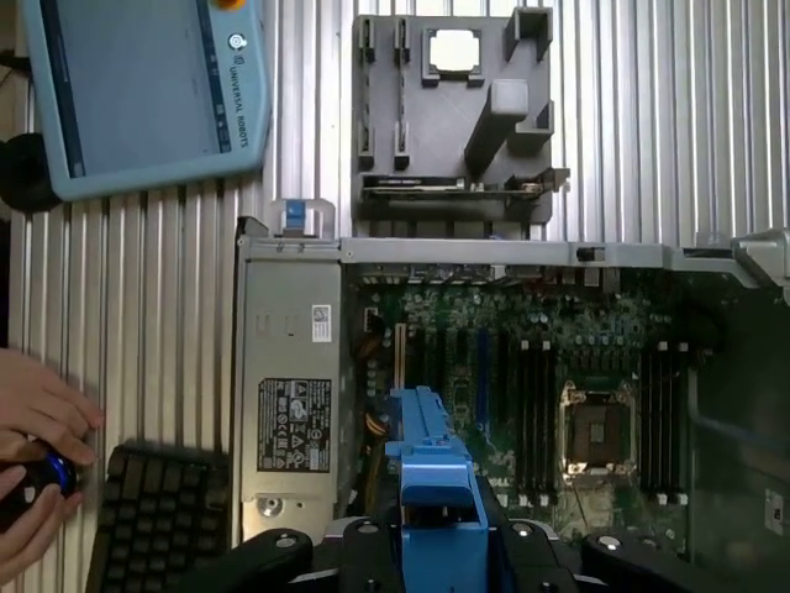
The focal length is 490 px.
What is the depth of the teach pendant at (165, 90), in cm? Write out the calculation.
Actual size ≈ 23.0 cm
Opposite edges: (36, 101), (265, 82)
Size in the image = √((265 - 36)² + (101 - 82)²) = 230 px
Distance = focal length · actual size / size in the image = 490 · 23.0 / 230 = 49.0 cm
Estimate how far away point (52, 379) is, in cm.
48.2
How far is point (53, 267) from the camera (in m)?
0.50
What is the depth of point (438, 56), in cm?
48.8
